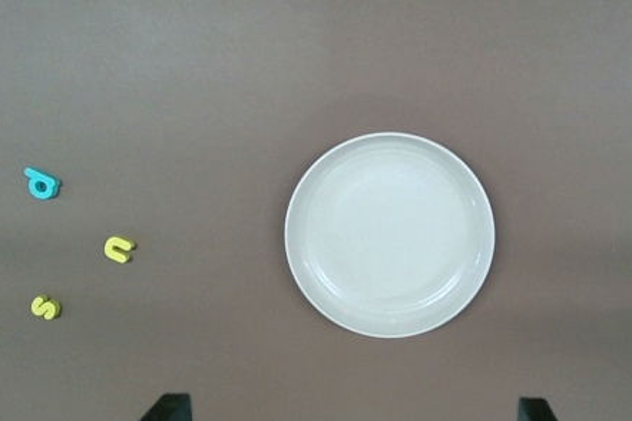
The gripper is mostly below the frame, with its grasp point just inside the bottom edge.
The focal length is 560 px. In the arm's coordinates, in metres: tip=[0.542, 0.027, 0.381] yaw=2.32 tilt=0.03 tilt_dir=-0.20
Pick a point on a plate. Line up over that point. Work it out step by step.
Plate: at (390, 221)
Going straight down, the gripper lands at: (391, 217)
Error right in the picture: about -0.001 m
Error up in the picture: about -0.004 m
Picture right, in the arm's axes = (cos(yaw), sin(yaw)) = (cos(2.32), sin(2.32)) = (-0.681, 0.732)
Picture up, in the arm's axes = (-sin(yaw), cos(yaw)) = (-0.732, -0.681)
Move = error right * picture right + error up * picture up = -0.001 * (-0.681, 0.732) + (-0.004) * (-0.732, -0.681) = (0.004, 0.002) m
Goal = tip + move = (0.542, 0.027) + (0.004, 0.002) = (0.546, 0.029) m
Length of the move = sqrt(0.004^2 + 0.002^2) = 0.004 m
Lined up before the move (within 0.02 m)? 0.004 < 0.02, so yes
